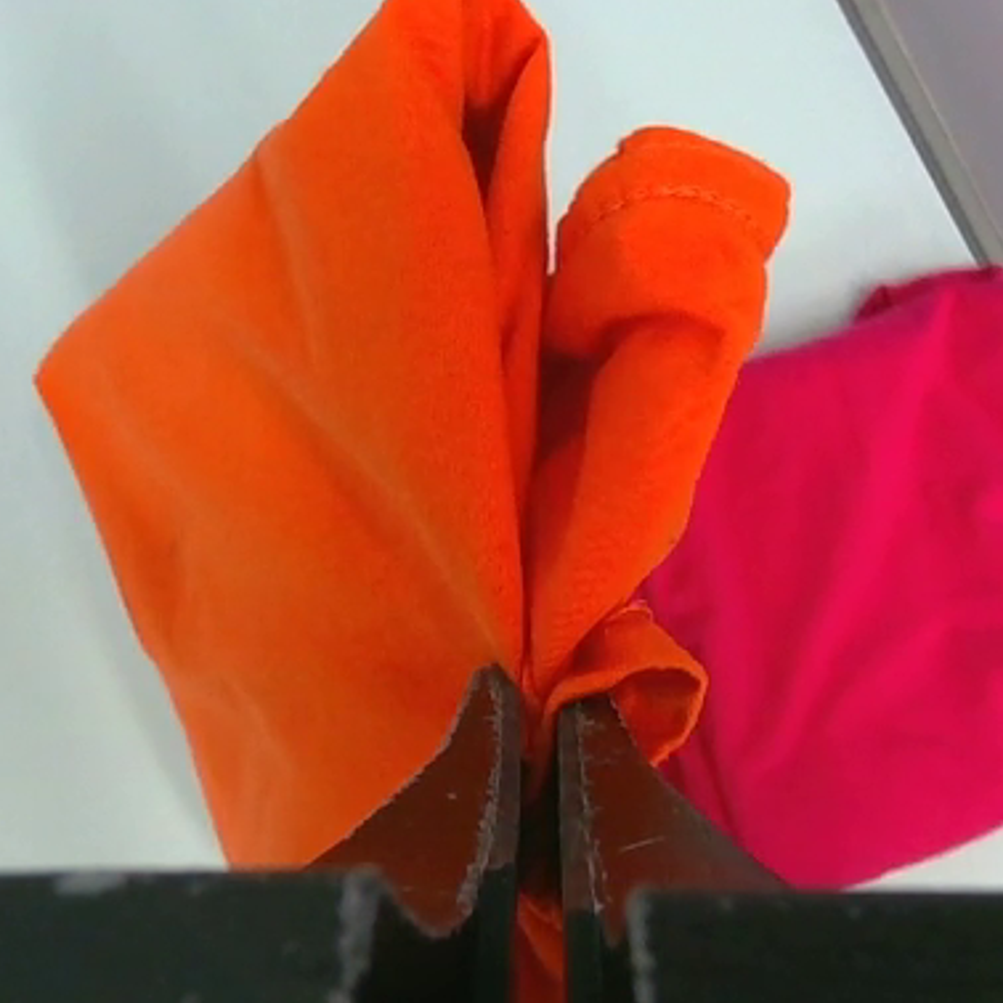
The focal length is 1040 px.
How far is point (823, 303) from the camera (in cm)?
42.0
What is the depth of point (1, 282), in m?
0.368
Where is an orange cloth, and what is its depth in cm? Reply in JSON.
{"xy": [386, 460], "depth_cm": 14.2}
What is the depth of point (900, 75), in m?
0.464
